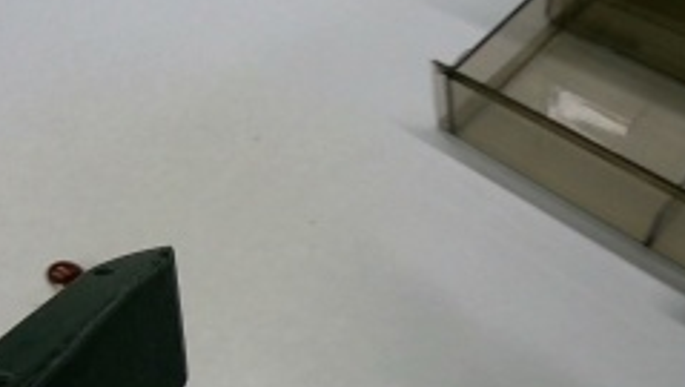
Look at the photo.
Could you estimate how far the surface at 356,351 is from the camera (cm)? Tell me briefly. From the viewpoint of this photo, the surface at 356,351 is 16.7 cm away.
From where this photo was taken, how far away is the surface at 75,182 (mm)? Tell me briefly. The distance between the lens and the surface at 75,182 is 225 mm.
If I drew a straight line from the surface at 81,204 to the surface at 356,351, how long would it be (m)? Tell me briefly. The surface at 356,351 lies at a distance from the surface at 81,204 of about 0.111 m.
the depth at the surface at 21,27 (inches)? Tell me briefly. The surface at 21,27 lies at roughly 11.5 in from the camera.
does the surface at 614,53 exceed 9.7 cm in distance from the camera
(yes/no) Yes.
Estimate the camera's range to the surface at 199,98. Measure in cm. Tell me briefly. In camera coordinates, the surface at 199,98 has a depth of 24.2 cm.
